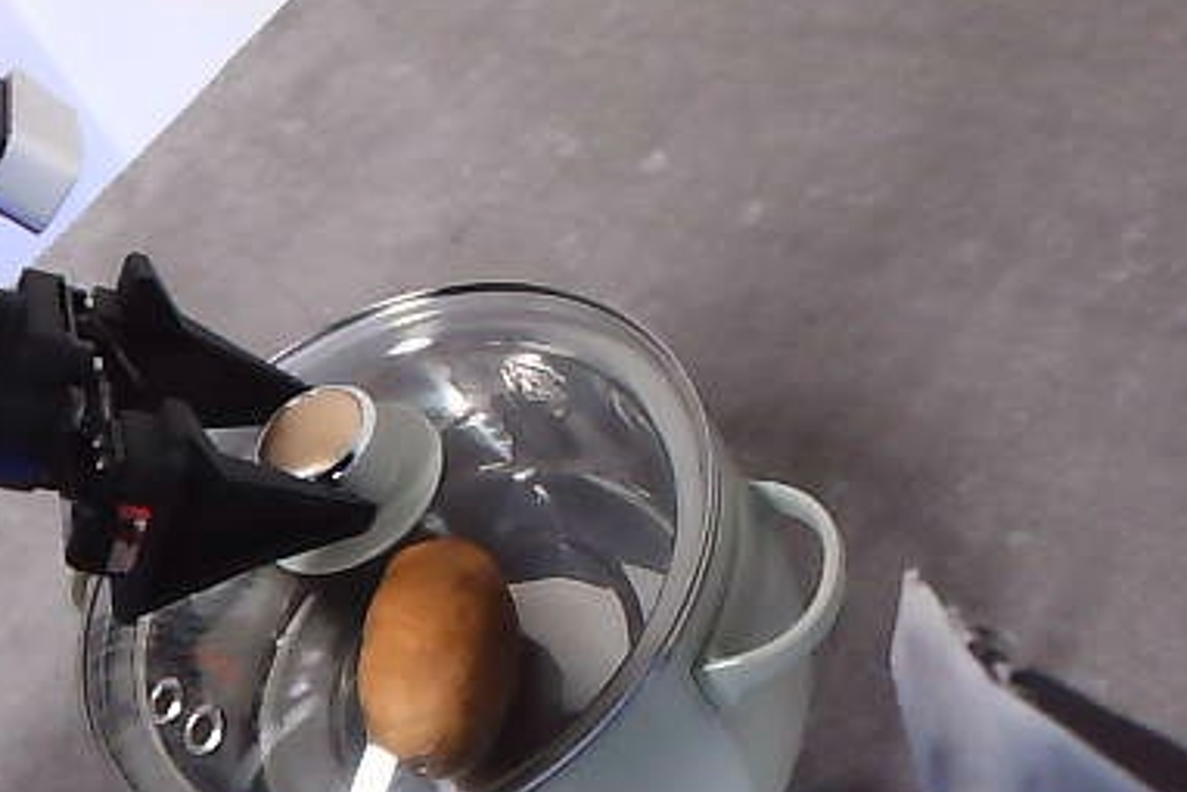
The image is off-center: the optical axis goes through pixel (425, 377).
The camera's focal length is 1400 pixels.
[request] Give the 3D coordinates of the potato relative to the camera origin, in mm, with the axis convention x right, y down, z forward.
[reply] (5, 93, 483)
